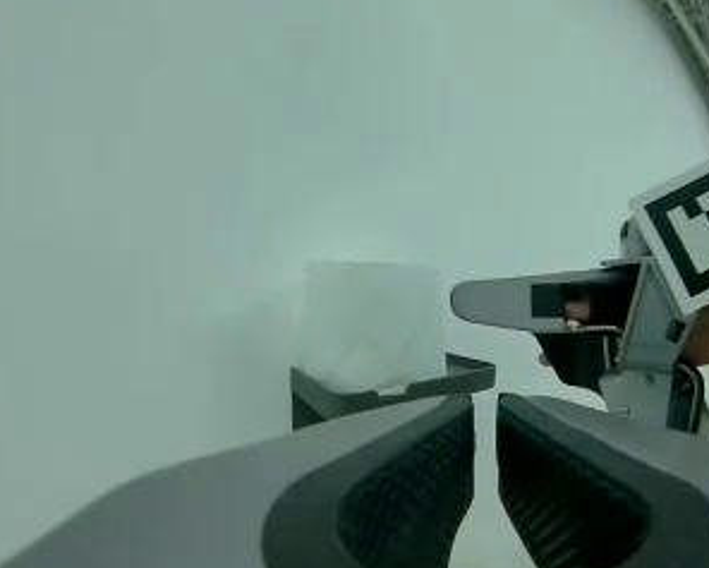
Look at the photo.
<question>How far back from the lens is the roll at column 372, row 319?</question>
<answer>30.1 cm</answer>
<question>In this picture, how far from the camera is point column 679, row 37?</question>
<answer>127.3 cm</answer>
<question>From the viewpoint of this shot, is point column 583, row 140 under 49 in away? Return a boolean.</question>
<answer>true</answer>
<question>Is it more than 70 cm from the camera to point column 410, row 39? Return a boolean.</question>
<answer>false</answer>
